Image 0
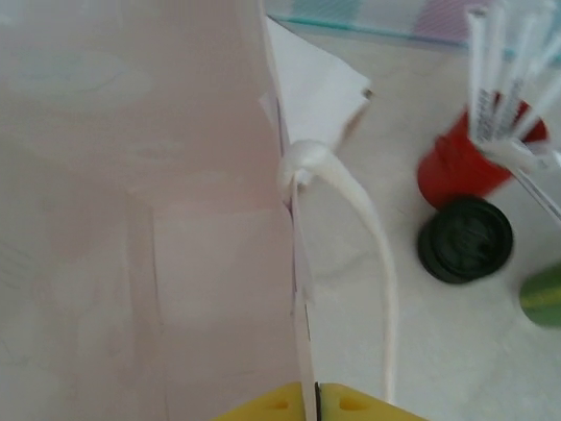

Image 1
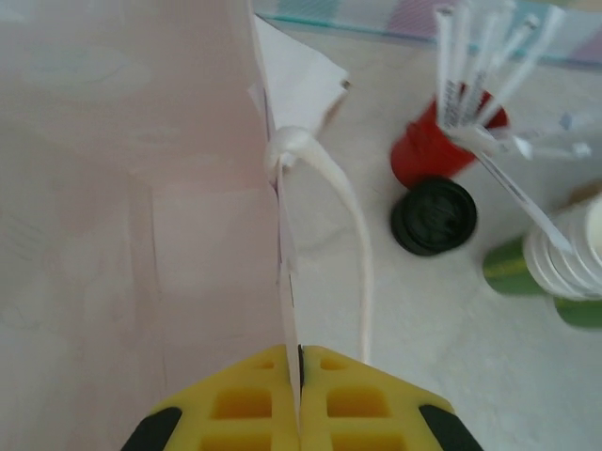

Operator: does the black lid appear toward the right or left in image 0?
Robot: right
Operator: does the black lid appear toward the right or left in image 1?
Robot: right
